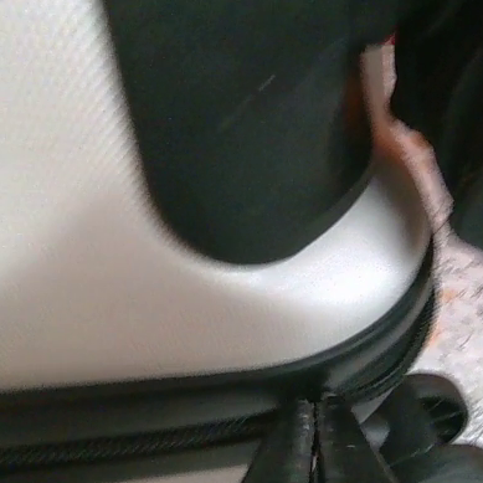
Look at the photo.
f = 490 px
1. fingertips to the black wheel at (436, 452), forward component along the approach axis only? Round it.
6 centimetres
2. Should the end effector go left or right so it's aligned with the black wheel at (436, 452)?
right
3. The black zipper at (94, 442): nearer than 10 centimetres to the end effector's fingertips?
yes
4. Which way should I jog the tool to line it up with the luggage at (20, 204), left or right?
left
